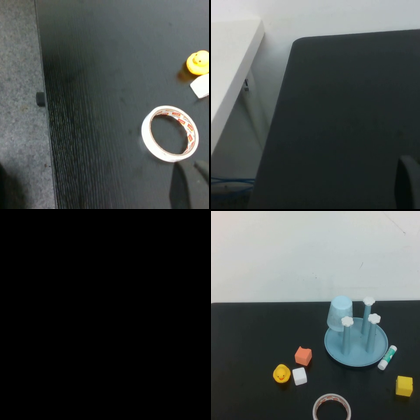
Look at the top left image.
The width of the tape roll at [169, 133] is 91 mm.
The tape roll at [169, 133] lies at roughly 449 mm from the camera.
